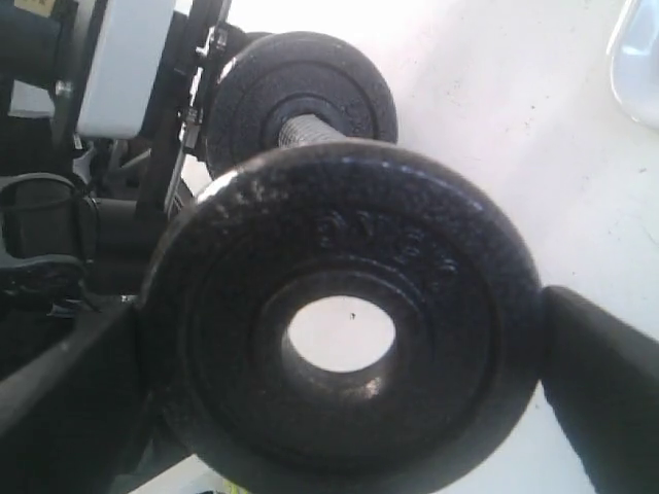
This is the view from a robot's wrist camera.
Prompt: Checking: how far is the black plate @ (344, 333) from my camera right now? Tell me briefly.
Response: The camera is 372 millimetres from the black plate @ (344, 333).

Prompt: How far from the camera would you say the surface at (42, 434) is? Tell me briefly.
Response: I'd estimate 86 millimetres.

Prompt: Depth comparison between the surface at (647, 420) and the surface at (620, 315): which is farther? Tell me briefly.
Response: Probably the surface at (620, 315).

Prompt: Work out how far the surface at (301, 417) is from the camera's viewpoint. Tell me briefly.
Response: Roughly 105 millimetres.

Prompt: How far do you reckon the surface at (620, 315) is from the black plate @ (344, 333)? Tell me briefly.
Response: That's roughly 185 millimetres.

